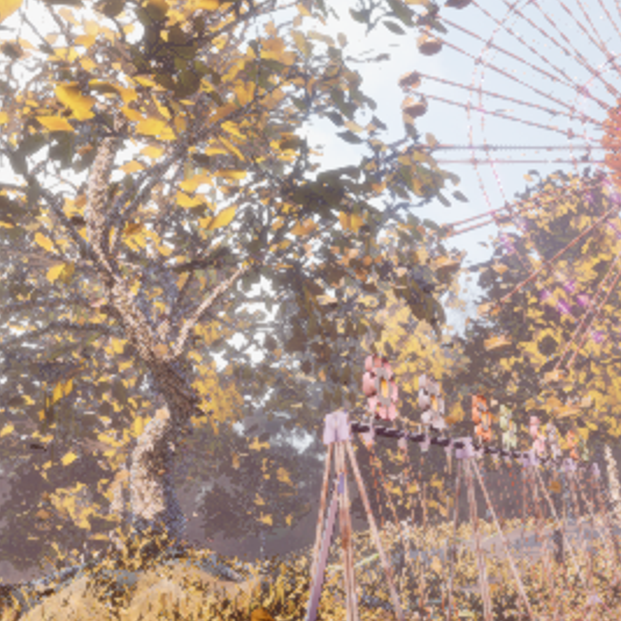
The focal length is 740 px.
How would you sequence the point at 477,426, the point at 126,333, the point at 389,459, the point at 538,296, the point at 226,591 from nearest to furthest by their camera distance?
1. the point at 477,426
2. the point at 226,591
3. the point at 126,333
4. the point at 538,296
5. the point at 389,459

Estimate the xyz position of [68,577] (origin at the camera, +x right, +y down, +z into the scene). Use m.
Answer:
(-6.97, 7.92, 26.45)

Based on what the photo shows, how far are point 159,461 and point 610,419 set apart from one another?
32254mm

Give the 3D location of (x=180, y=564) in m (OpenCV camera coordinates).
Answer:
(-3.50, 7.31, 24.86)

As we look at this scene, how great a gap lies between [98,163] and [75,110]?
8.48 m

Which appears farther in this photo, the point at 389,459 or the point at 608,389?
the point at 389,459

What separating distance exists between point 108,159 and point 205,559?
43.4 feet

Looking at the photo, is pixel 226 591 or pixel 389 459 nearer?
pixel 226 591

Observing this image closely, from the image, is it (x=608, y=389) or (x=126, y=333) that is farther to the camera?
(x=608, y=389)

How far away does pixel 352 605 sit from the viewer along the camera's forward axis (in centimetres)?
1084

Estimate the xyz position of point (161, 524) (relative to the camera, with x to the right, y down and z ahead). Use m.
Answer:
(-5.04, 7.62, 30.82)

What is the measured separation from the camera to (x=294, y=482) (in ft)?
206

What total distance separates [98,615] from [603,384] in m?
40.0

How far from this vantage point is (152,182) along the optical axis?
24895 mm

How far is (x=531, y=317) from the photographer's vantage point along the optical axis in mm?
55781

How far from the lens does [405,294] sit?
1352 inches

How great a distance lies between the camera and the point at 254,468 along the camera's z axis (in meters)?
67.2

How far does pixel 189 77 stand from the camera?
21.1 meters

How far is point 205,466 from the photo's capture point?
69.6m

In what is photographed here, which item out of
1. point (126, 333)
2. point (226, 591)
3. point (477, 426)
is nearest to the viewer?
point (477, 426)

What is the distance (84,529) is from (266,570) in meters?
37.6

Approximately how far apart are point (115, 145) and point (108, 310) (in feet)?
17.7

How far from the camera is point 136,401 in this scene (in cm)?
5145
